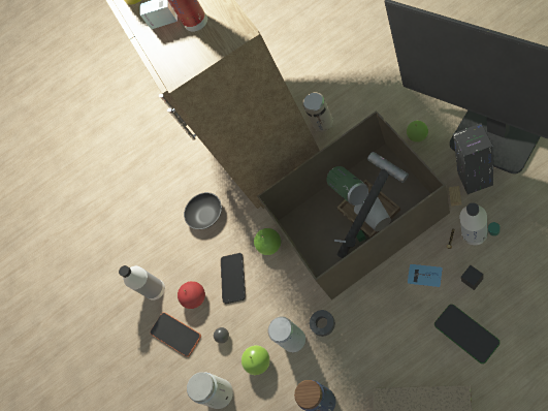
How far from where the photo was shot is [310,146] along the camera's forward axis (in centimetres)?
167.6

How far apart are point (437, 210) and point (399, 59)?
0.42m

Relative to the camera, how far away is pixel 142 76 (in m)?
2.19

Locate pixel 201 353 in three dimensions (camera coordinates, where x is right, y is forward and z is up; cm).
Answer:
(-19.5, 167.1, -40.3)

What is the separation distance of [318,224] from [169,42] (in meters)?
0.66

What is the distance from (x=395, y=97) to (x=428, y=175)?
1.263ft

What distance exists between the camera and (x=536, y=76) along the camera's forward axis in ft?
4.29

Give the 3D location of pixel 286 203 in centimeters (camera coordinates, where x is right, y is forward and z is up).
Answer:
(3.6, 172.0, 0.5)

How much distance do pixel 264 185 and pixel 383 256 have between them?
39.3cm

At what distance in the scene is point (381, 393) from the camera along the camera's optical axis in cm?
143.4

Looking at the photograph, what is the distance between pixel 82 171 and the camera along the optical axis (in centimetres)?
209.0

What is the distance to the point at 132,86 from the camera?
86.20 inches

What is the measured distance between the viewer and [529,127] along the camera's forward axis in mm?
1496

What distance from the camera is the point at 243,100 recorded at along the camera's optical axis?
141.3 cm

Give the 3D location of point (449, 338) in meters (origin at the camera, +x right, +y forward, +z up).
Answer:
(0.435, 1.465, -0.329)

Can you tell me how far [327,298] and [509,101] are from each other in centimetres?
69.6

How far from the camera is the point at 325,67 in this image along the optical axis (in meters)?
1.95
